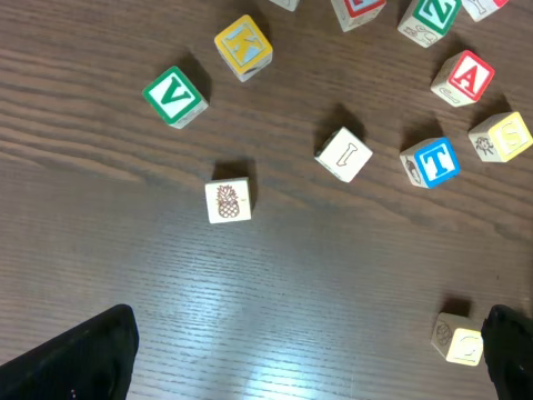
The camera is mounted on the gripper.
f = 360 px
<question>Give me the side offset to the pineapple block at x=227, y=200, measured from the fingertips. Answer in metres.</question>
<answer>Around 0.057 metres left.</answer>
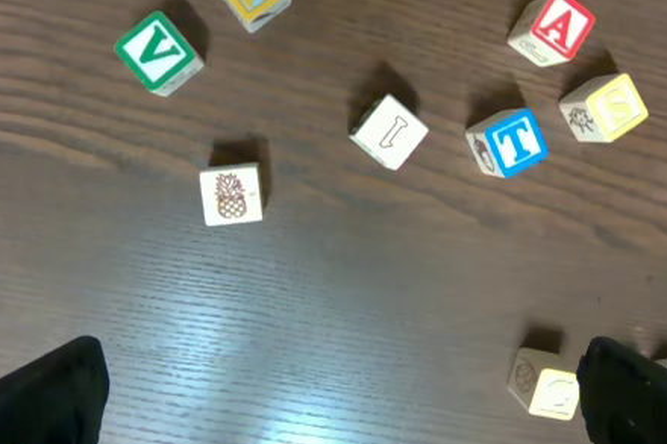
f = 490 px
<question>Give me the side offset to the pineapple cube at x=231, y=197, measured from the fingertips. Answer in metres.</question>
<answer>Around 0.057 metres left.</answer>
